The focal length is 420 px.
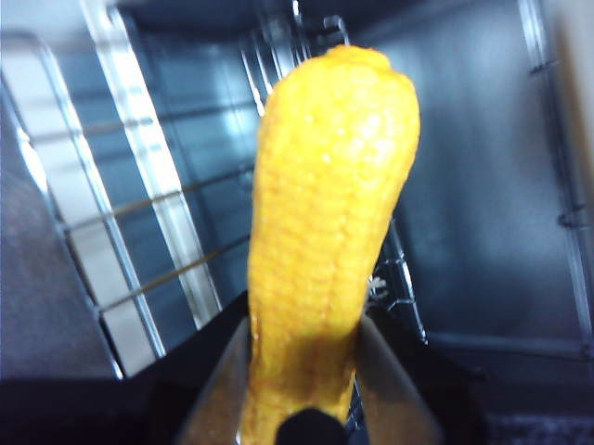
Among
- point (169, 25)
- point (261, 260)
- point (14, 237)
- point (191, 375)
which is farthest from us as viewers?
point (169, 25)

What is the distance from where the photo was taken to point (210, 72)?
0.24m

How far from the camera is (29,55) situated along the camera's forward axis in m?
0.17

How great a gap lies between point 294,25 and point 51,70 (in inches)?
5.19

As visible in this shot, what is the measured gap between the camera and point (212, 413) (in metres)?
0.09

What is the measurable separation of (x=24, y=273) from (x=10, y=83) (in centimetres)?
7.5

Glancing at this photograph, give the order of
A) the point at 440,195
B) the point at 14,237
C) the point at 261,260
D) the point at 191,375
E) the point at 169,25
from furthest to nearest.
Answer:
the point at 440,195, the point at 169,25, the point at 14,237, the point at 261,260, the point at 191,375

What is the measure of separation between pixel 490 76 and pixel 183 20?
0.17 m

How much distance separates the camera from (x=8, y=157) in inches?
6.40

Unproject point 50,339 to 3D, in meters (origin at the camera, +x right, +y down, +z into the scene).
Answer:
(-0.101, 0.047, 0.167)

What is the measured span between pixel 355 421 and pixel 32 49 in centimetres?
27.5

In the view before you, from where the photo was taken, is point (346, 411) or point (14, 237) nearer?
point (346, 411)

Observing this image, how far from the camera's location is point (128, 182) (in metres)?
0.20

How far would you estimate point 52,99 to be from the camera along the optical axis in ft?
0.58

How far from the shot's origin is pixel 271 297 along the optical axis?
0.10 metres

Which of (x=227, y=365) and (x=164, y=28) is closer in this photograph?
(x=227, y=365)

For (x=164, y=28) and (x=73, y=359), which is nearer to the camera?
(x=73, y=359)

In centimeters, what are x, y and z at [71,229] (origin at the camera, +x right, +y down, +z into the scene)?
(-9.9, 0.4, 17.8)

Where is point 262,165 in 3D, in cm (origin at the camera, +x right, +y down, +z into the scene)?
(-1.0, -1.3, 9.6)

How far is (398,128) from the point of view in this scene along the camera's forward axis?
90mm

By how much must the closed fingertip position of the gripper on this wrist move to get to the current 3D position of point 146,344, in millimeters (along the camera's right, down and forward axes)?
(-75, 32, 65)

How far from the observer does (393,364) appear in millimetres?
90

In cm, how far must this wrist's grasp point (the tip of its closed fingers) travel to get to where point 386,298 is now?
18.0

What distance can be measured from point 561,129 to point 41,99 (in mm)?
249

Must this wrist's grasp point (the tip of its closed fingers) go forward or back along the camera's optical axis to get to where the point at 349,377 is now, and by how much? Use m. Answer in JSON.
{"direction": "back", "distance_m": 0.021}

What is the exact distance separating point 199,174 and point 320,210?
0.15 metres

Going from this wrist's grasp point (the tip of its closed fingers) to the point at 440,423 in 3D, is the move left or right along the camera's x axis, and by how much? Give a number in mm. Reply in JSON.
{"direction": "right", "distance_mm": 23}
